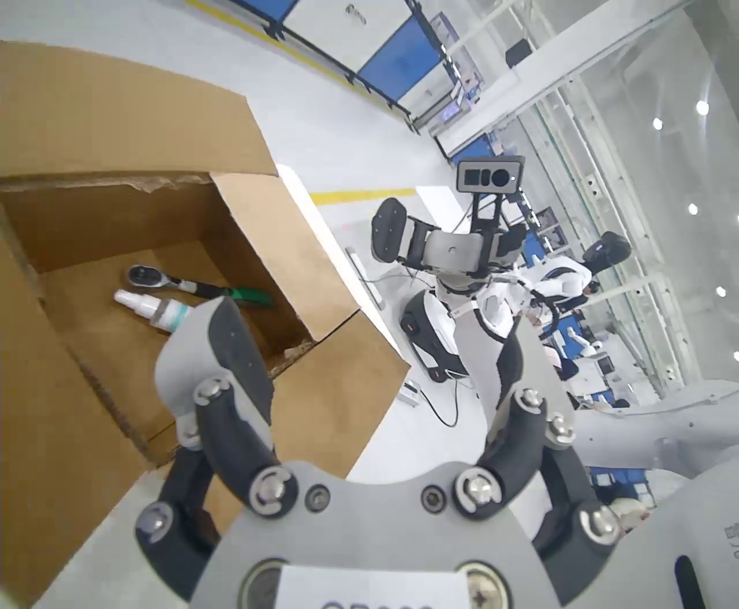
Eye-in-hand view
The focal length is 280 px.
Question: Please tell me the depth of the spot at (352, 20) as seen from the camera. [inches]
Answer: 101.9

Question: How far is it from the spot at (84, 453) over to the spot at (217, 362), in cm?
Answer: 18.1

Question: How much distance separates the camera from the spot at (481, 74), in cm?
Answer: 508.5

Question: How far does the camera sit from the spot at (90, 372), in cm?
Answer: 27.7

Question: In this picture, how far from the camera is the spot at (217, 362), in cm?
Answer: 7.9

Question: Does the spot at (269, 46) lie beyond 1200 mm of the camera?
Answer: Yes.

